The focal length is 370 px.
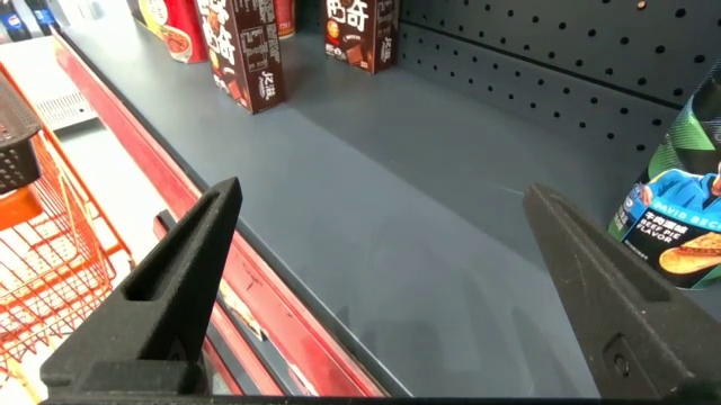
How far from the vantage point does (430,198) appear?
0.28 meters

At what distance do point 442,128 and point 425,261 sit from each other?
0.15 meters

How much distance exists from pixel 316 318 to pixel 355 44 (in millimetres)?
336

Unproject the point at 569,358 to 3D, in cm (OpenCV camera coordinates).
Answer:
(11.4, 8.5, 20.0)

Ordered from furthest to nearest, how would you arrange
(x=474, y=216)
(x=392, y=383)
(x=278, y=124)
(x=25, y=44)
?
(x=25, y=44)
(x=278, y=124)
(x=474, y=216)
(x=392, y=383)

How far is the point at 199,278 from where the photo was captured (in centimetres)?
8.8

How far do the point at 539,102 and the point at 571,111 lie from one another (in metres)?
0.03

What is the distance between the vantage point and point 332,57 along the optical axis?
1.543 feet

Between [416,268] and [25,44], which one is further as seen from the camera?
[25,44]

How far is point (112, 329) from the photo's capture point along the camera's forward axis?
67 mm

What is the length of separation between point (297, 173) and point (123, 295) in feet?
0.76

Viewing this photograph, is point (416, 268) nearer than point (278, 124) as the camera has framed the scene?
Yes

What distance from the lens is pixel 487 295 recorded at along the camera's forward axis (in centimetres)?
22.7

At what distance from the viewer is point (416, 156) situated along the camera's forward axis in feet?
1.04

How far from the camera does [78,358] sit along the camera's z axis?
6.2 centimetres

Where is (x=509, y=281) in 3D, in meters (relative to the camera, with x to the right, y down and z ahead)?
(0.095, 0.051, 0.234)

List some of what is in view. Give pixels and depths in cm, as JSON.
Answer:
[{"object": "grey shelf", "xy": [393, 235], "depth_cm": 25.8}]

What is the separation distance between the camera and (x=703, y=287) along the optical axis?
0.23m
